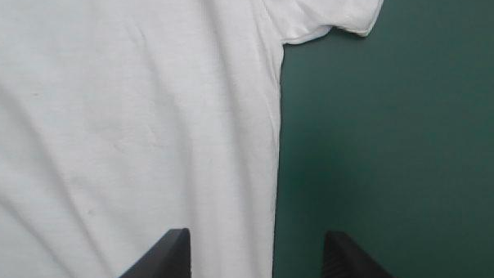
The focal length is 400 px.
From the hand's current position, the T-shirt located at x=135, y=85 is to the left.
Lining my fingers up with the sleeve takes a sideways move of 0.03 m right.
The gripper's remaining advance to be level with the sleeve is 0.18 m.
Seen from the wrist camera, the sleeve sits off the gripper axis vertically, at 0.07 m up.
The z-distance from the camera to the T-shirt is 0.28 m.
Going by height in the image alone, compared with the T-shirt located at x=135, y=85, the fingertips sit lower.
